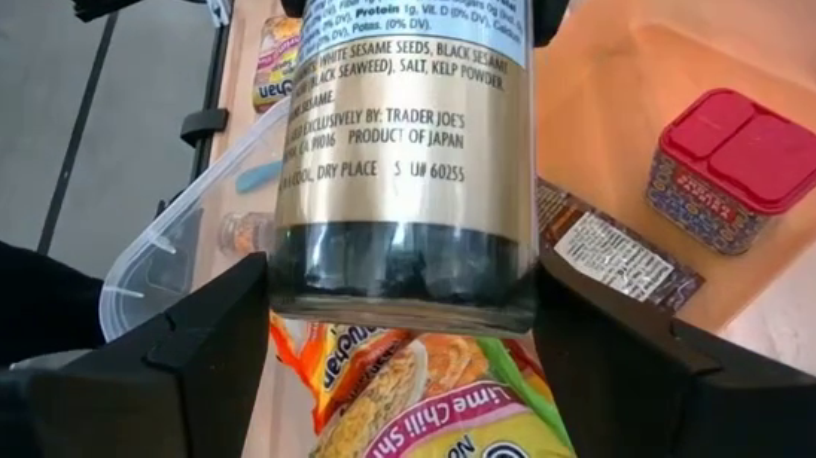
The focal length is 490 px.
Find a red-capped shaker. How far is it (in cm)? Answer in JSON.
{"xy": [739, 167], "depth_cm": 23.8}
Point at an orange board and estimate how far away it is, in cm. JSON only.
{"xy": [623, 86], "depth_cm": 36.4}
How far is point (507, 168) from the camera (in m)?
0.093
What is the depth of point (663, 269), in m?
0.301
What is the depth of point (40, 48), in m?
2.573
